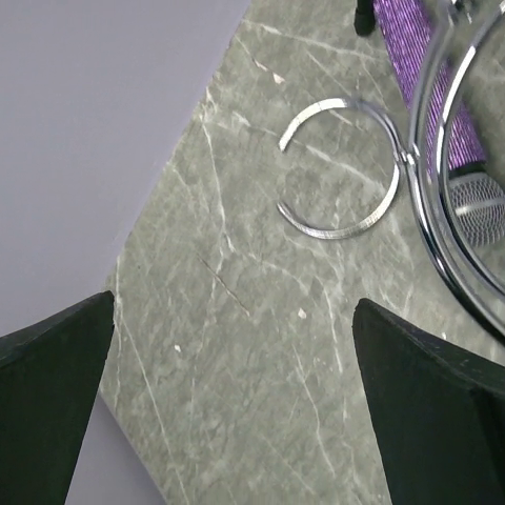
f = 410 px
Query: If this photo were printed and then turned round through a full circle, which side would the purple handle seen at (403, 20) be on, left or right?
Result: Right.
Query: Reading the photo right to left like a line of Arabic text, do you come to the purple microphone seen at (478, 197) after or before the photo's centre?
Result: Before.
